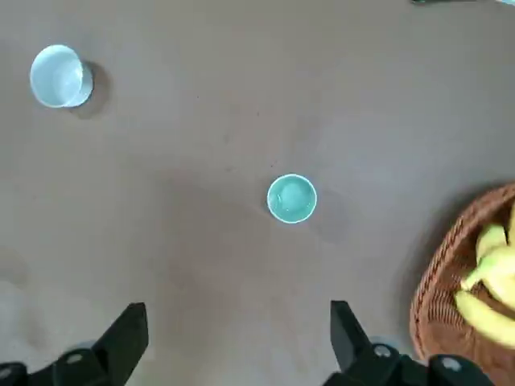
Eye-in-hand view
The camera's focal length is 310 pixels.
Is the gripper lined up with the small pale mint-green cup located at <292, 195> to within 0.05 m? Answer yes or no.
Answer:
no
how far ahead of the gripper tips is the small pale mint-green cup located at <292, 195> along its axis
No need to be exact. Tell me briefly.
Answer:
Estimated 0.41 m.
